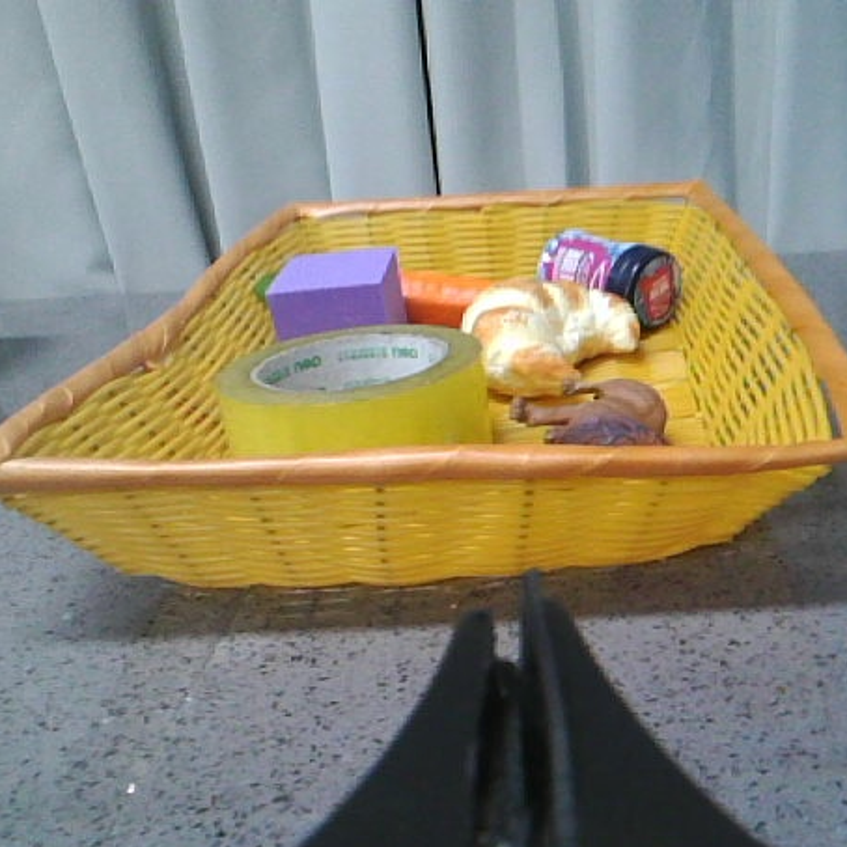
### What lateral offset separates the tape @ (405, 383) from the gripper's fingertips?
0.040 metres left

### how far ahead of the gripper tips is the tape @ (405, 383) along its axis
0.233 metres

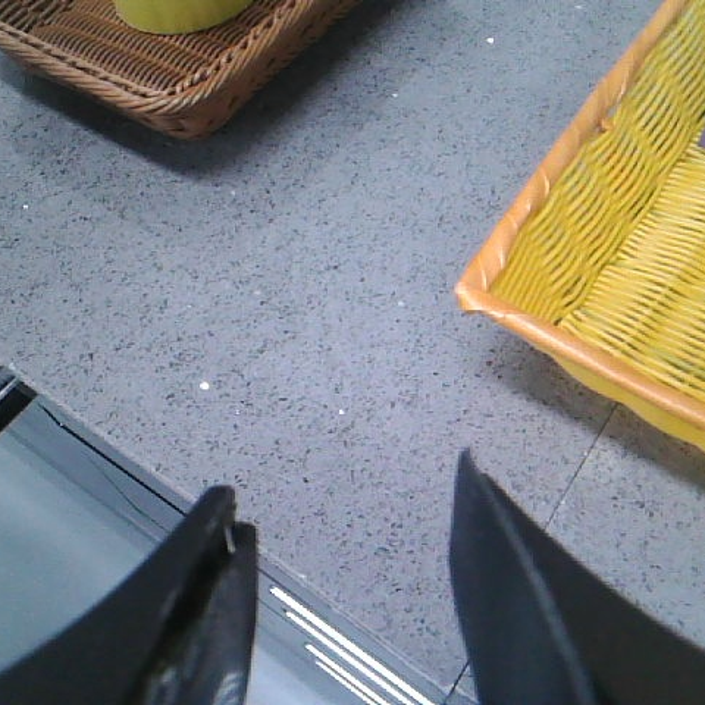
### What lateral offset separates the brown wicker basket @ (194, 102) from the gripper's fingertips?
0.083 metres left

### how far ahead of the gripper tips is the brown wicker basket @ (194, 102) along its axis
0.322 metres

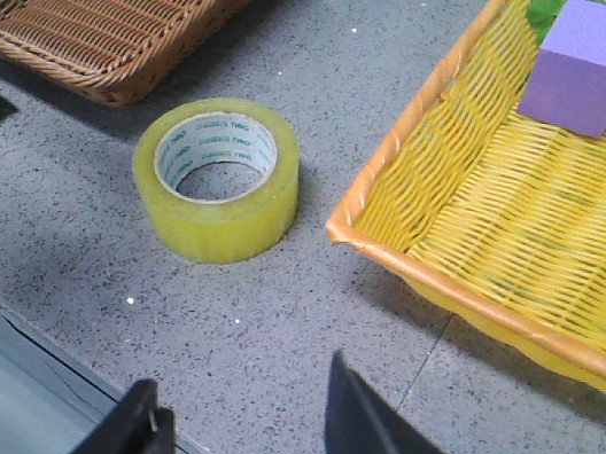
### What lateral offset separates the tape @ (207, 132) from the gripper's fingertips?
0.026 metres left

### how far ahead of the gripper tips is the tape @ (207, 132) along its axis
0.317 metres

